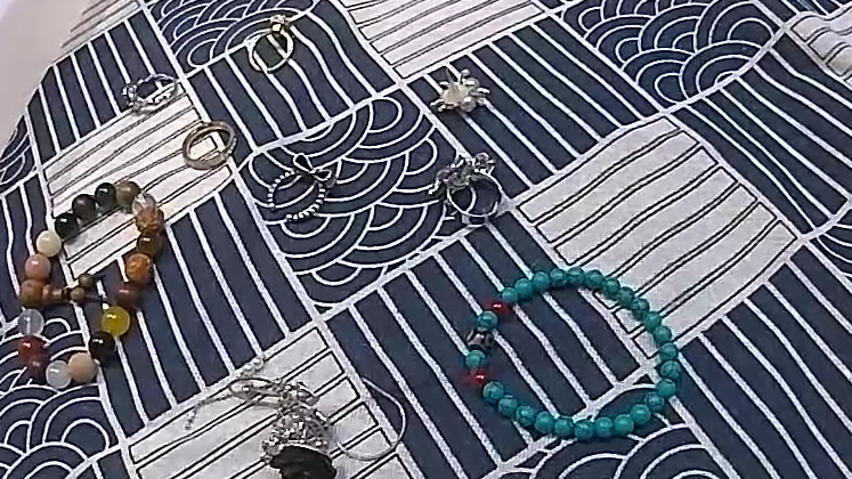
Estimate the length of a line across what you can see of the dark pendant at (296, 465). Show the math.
Actual size ~ 1.9 cm
Edges: (269, 456), (334, 478)
Size in the image = sqrt((334 - 269)**2 + (478 - 456)**2) = 69 px
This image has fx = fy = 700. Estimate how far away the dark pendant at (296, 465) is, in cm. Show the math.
Distance = focal length * actual size / size in the image = 700 * 1.9 / 69 = 19.3 cm
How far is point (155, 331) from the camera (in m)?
0.222
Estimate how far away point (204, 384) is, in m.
0.213
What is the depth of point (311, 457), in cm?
18.9
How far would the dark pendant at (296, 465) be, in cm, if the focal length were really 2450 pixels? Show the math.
Distance = focal length * actual size / size in the image = 2450 * 1.9 / 69 = 67.5 cm
